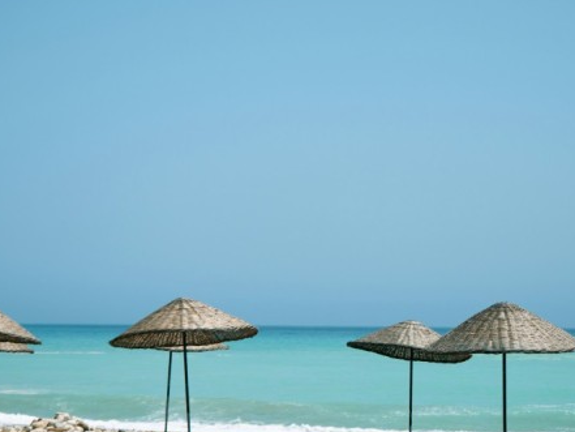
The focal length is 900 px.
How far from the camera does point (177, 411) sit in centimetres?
3357

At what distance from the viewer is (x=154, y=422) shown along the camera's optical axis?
102 ft

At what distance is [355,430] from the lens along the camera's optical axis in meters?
29.3

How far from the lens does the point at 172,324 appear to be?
16.7m

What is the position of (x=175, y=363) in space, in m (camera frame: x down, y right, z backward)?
(10.47, -7.87, -65.17)

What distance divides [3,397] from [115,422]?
10099 mm

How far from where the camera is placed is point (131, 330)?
17.5m

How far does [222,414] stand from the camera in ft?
110

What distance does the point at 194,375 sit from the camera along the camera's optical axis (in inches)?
2167

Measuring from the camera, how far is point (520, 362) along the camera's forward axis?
69636mm

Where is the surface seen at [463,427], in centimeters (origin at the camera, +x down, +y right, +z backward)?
(701, 584, -2952)

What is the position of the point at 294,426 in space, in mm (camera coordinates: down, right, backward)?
(7044, 246, -30405)

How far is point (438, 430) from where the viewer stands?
28.9 meters
